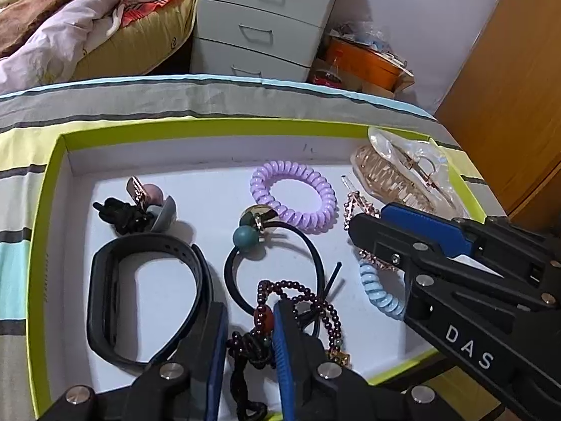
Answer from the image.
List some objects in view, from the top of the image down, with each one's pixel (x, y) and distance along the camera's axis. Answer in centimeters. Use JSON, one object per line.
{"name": "orange storage box", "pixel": [370, 67], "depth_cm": 95.6}
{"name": "white green shallow box", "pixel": [207, 165], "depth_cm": 18.8}
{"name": "purple spiral hair tie", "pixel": [261, 179], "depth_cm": 18.1}
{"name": "dark red beaded bracelet", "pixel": [263, 315], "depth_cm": 12.7}
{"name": "black fitness band", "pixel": [304, 319], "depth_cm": 13.9}
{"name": "black fitness band", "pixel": [102, 320], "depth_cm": 10.9}

